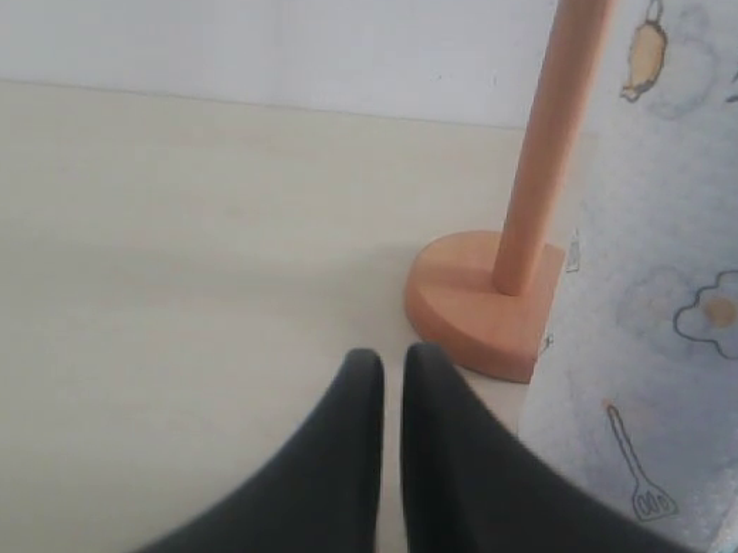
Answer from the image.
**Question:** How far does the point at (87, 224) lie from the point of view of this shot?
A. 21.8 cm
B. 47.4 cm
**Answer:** B

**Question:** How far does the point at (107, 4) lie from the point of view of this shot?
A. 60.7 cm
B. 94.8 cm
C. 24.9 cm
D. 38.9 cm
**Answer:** A

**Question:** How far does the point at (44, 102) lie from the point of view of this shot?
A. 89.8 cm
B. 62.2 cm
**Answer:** B

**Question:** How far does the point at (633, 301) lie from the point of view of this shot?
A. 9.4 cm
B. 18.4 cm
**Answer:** B

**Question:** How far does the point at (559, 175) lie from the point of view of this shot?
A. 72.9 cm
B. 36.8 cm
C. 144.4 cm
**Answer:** B

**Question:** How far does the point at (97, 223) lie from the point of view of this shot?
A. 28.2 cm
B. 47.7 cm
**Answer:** B

